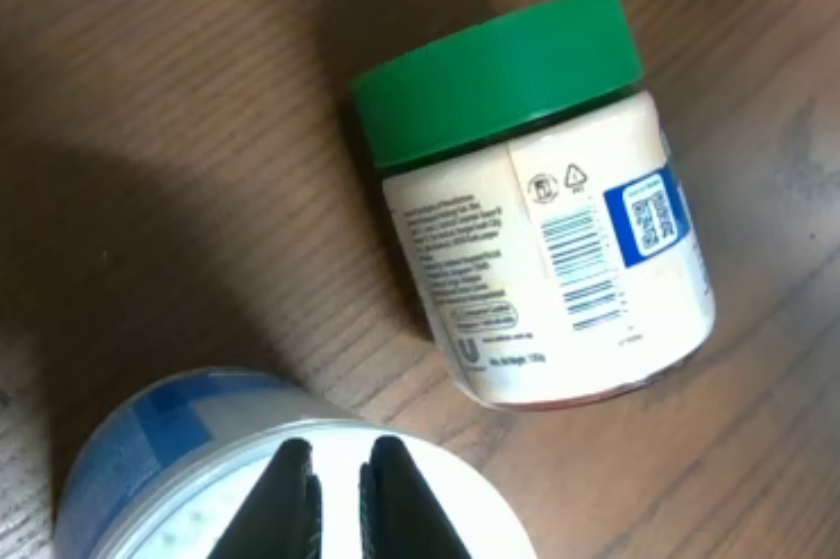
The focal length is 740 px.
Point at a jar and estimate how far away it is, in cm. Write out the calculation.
Location: (510, 121)
Opposite edges: (479, 26), (600, 396)
Size in the image = √((600 − 479)² + (396 − 26)²) = 389 px
True size ≈ 8.0 cm
Depth = focal length × true size ÷ size in the image = 740 × 8.0 ÷ 389 = 15.2 cm
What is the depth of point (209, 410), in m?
0.139
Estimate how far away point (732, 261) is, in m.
0.252
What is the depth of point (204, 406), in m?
0.144
